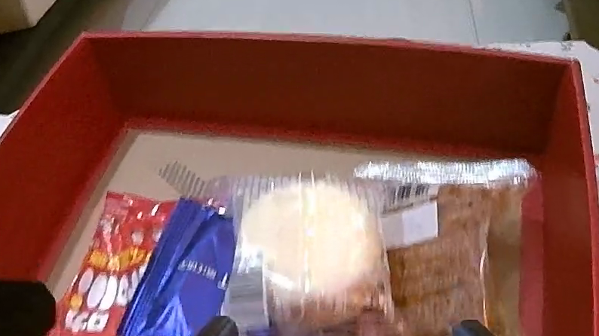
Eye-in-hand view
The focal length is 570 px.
Would a robot that picked up the pale round pastry and carried it to the box seen at (1, 4) need to move it farther from the camera or closer to the camera?
Answer: farther
If the box seen at (1, 4) stays put, which way does the pale round pastry go to reach it, right or left?
Answer: left
Estimate the width of the pale round pastry: is it above 9 centimetres?
Answer: no
relative to the box seen at (1, 4), is the pale round pastry down or up in the photo
Answer: down
